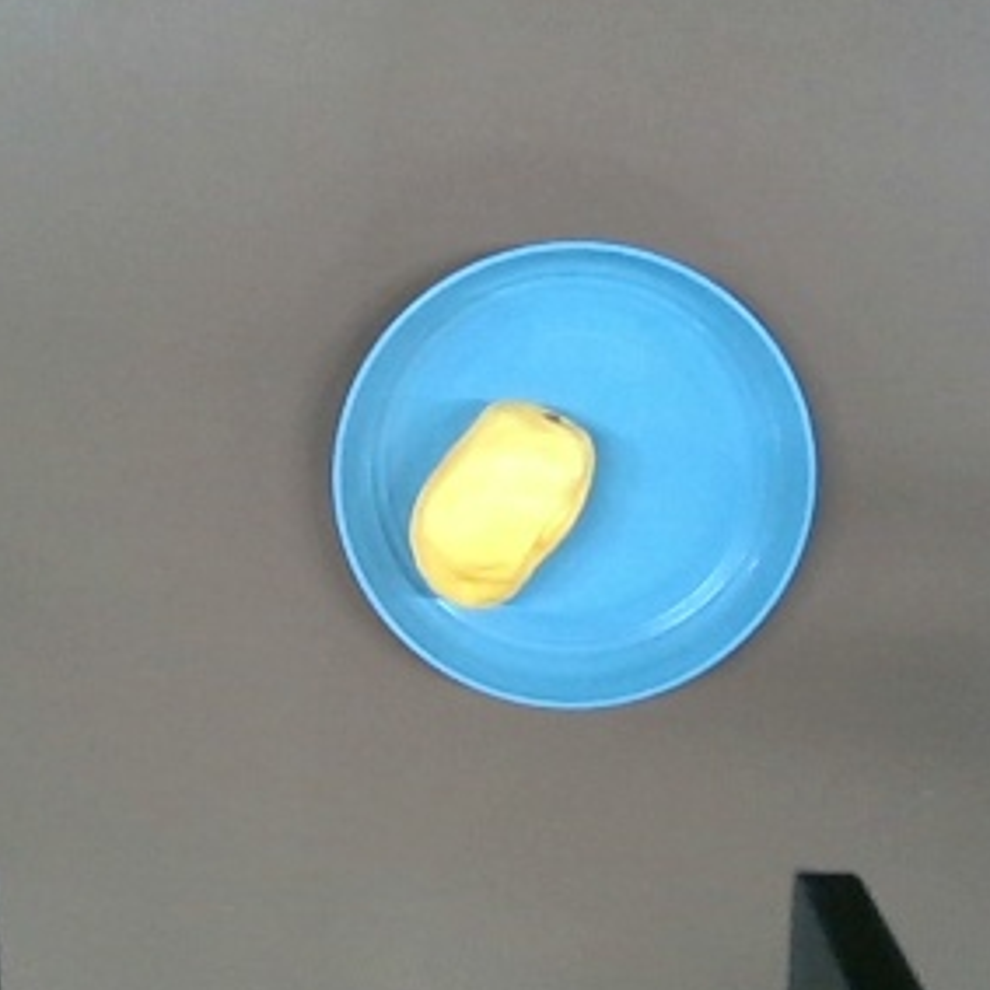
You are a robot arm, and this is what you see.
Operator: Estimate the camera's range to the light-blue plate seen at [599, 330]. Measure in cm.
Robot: 56.5 centimeters.
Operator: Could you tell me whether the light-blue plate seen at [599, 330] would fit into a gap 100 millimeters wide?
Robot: Nope.
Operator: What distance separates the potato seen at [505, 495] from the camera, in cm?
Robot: 53.0 centimeters.
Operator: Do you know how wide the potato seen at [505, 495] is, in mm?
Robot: 57 millimeters.
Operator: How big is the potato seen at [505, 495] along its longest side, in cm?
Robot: 8.9 centimeters.
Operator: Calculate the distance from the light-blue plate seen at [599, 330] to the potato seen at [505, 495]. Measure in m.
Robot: 0.085 meters.
